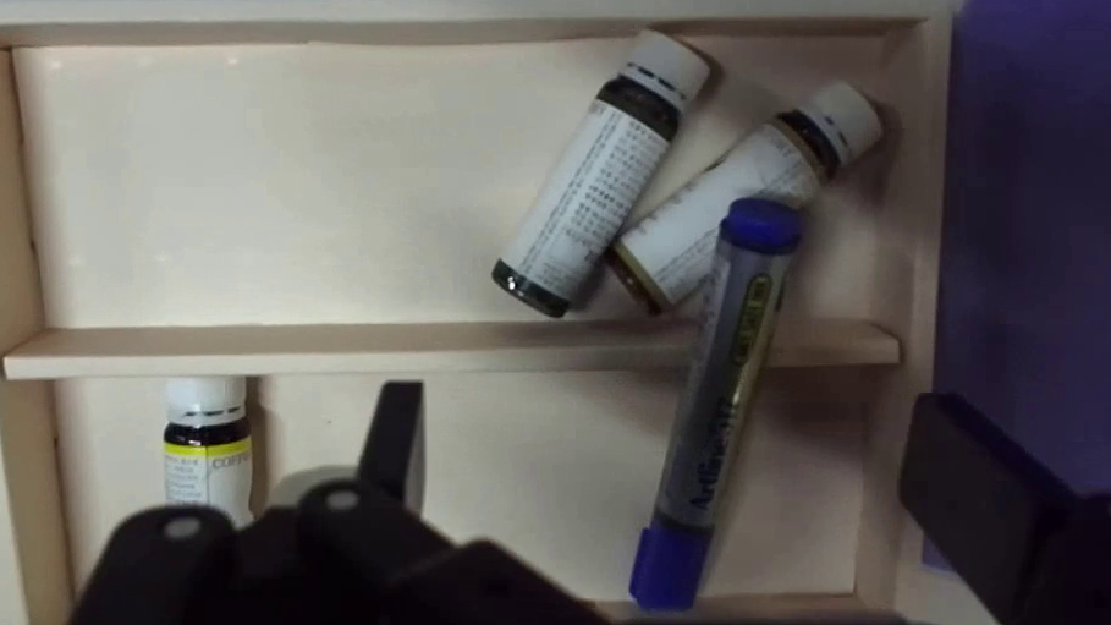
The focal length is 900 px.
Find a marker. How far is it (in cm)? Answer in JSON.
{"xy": [760, 226], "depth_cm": 20.4}
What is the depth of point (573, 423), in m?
0.269
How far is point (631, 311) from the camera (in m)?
0.263
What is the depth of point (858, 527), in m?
0.275
